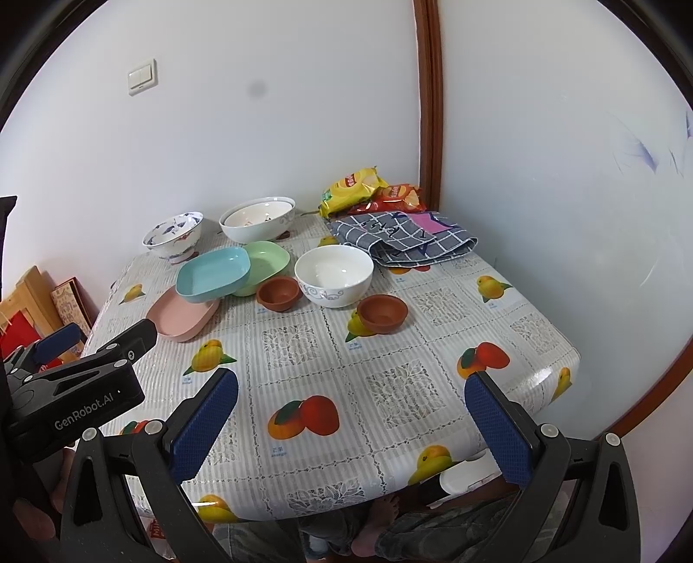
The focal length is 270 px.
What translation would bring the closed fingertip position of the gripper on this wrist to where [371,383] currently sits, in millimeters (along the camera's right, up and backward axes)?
(23, -73, -191)

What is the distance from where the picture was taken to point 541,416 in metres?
0.49

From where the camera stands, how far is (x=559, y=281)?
447mm

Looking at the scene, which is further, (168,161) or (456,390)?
(168,161)

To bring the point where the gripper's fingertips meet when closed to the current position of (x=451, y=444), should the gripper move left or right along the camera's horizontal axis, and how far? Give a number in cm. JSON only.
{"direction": "right", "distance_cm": 11.0}

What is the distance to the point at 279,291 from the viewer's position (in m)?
0.45

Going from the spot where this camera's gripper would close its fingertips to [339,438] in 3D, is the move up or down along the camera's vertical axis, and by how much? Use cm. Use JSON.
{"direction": "down", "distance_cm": 12.1}

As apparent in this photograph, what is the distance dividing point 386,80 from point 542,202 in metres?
0.55

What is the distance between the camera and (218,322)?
409 millimetres

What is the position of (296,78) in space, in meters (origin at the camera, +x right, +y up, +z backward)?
(-0.149, 0.580, -0.527)

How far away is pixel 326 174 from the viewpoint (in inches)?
28.52

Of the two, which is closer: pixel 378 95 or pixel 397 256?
pixel 397 256

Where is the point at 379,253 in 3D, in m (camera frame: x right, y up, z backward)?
(0.052, 0.080, -0.501)

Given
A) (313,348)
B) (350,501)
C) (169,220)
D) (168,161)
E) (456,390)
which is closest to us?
(350,501)

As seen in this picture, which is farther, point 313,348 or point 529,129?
point 529,129

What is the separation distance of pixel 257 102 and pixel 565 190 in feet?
2.48

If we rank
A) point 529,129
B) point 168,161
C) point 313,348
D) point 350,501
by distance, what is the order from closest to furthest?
point 350,501 < point 313,348 < point 529,129 < point 168,161

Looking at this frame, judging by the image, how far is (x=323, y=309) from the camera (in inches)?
16.86

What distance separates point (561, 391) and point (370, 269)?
1.216 feet

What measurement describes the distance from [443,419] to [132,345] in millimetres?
305

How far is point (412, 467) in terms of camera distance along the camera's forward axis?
23.7 cm

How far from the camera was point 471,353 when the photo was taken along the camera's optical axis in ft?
1.13

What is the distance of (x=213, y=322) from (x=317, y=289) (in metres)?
0.20

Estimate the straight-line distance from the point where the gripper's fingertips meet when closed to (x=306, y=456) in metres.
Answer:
0.19

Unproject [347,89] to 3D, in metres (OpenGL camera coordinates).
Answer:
(-0.012, 0.577, -0.585)

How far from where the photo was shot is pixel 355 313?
42.0cm

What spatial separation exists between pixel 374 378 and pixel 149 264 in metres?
0.67
